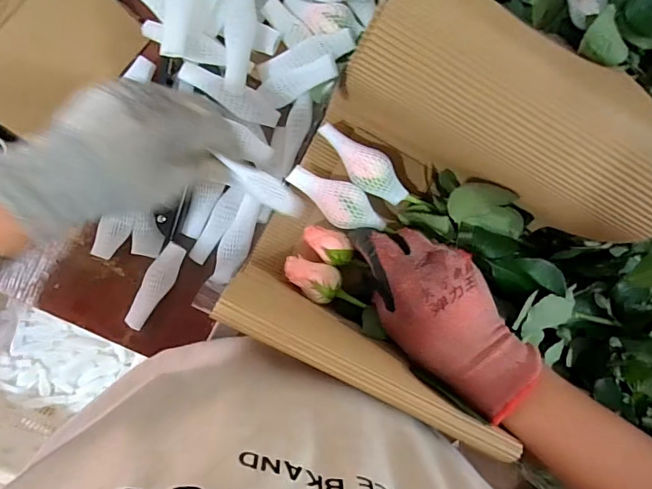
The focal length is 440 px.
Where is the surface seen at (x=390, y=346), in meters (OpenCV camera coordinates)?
(0.048, 0.076, 0.325)

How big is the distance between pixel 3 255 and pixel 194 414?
0.460ft

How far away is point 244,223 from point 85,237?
0.485ft

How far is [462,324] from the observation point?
288 millimetres

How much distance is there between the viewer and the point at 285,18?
1.265 ft

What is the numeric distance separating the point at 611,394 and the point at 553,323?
0.096m

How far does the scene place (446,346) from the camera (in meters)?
0.284

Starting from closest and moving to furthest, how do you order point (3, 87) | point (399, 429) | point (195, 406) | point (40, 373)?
point (195, 406), point (399, 429), point (3, 87), point (40, 373)

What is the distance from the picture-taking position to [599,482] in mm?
252

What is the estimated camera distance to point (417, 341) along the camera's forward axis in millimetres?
293

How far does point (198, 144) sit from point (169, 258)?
0.484 feet

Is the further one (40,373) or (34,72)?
(40,373)

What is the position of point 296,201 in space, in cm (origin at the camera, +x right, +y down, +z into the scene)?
(-2.3, -3.4, 34.5)

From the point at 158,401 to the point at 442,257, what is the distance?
0.194m

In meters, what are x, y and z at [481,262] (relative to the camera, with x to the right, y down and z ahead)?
(0.121, 0.014, 0.341)

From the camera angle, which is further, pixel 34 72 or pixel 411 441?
pixel 34 72

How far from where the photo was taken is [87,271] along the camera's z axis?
40.2cm

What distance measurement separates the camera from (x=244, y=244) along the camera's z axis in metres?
0.396

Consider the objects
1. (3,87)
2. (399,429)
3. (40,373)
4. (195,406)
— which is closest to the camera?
(195,406)

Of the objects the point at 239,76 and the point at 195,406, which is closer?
the point at 195,406

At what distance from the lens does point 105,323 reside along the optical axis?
404 mm

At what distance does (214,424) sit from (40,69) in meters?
0.335

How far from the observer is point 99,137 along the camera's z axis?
0.801ft
